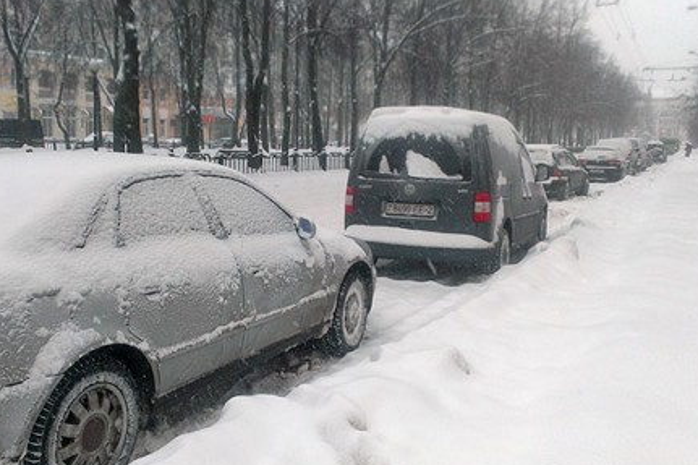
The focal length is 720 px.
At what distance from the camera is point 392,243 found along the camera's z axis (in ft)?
26.2

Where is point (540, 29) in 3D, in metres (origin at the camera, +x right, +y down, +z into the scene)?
(11.68, -12.39, 44.65)

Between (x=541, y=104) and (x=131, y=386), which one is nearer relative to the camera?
(x=131, y=386)

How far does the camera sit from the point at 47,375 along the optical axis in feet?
9.52

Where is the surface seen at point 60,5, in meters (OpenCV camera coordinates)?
(-13.12, -10.33, 32.20)

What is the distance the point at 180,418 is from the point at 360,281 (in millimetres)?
2001

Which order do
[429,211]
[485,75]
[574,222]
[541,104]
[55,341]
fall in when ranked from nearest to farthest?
[55,341]
[429,211]
[574,222]
[485,75]
[541,104]

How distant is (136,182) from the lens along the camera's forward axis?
3716 millimetres

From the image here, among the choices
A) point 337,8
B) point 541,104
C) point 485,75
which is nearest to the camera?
point 337,8

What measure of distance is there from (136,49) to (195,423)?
1416 centimetres

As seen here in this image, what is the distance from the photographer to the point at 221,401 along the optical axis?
4524mm

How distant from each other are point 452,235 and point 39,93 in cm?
6425

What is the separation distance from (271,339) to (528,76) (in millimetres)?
44138

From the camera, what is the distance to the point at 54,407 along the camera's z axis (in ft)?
9.87

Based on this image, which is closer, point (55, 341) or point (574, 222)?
point (55, 341)

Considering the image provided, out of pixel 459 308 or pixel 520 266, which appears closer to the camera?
pixel 459 308

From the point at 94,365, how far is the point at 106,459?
1.51 feet

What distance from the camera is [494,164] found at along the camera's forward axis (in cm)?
810

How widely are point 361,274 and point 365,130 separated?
2884 millimetres

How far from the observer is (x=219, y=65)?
53.7 m

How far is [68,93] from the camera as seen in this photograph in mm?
60655

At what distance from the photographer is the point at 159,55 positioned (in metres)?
45.1

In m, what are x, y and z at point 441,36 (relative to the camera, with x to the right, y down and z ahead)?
(4.57, -9.71, 35.92)
